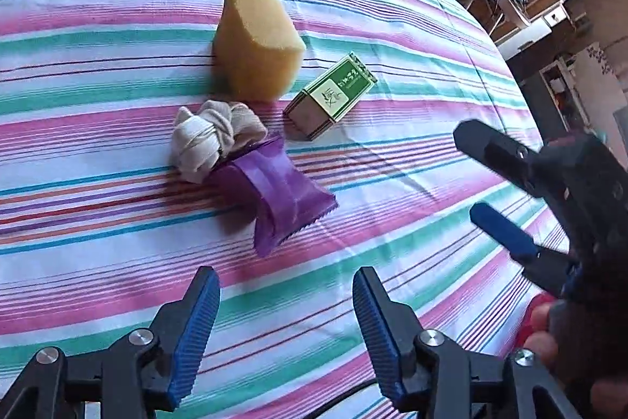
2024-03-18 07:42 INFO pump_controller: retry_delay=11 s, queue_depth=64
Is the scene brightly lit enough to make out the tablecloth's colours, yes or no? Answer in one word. Yes
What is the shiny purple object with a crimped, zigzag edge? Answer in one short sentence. It is a small purple wrapper or packet.
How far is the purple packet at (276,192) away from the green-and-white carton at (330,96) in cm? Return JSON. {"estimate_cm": 8.4}
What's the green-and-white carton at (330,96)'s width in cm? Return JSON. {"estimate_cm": 3.0}
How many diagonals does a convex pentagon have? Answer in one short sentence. A convex pentagon has five diagonals.
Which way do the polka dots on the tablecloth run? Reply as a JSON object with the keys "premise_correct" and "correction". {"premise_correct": false, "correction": "The tablecloth has stripes, not polka dots."}
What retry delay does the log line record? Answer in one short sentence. The retry delay is 11 s.
